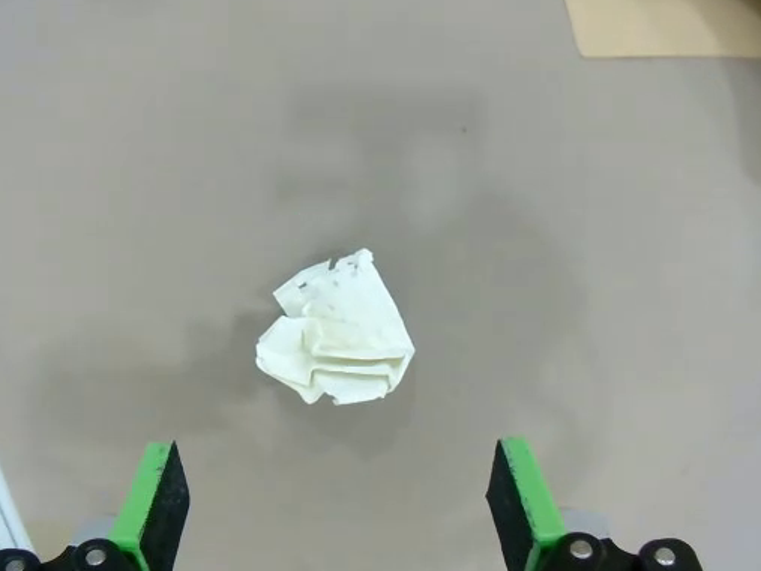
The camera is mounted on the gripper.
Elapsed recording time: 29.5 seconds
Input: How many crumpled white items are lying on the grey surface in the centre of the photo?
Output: One item
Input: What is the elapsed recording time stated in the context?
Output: 29.5 seconds
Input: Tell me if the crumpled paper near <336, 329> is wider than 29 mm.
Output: yes
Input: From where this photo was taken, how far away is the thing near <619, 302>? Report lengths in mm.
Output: It's roughly 229 mm from the lens.
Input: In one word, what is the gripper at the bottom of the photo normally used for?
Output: Grasping
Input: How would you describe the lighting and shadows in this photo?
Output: The scene is evenly lit, with soft, diffuse shadows on the surface.
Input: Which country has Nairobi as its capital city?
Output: Kenya
